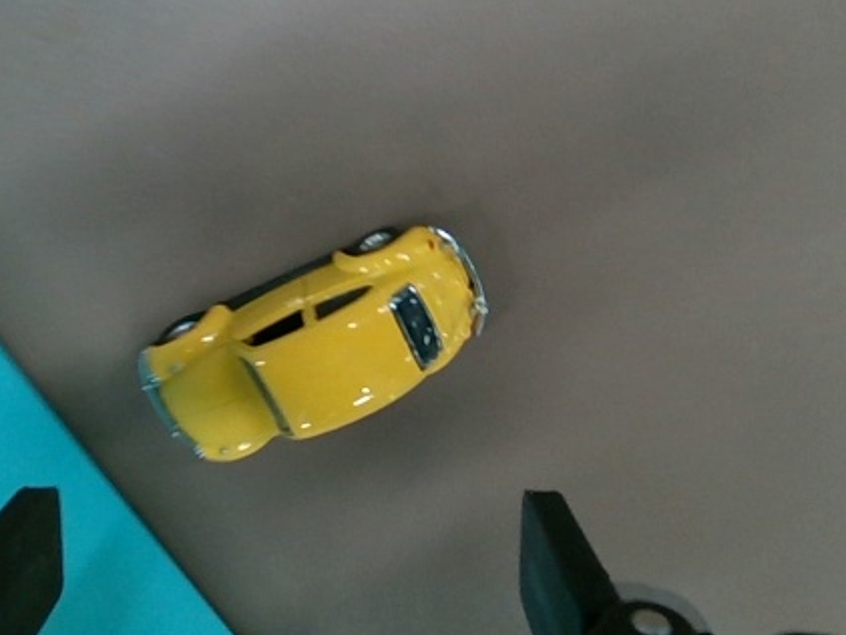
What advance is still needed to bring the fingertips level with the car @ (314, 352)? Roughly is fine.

6 cm

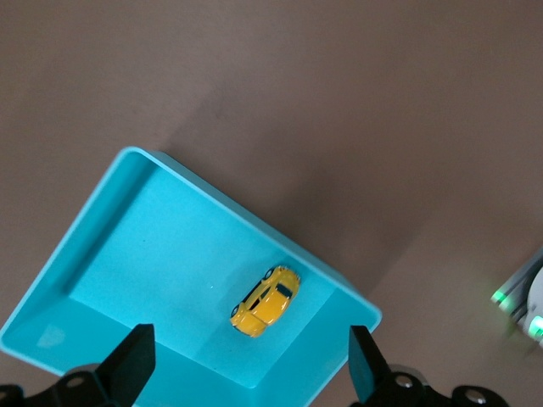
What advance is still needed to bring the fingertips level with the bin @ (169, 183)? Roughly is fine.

24 cm

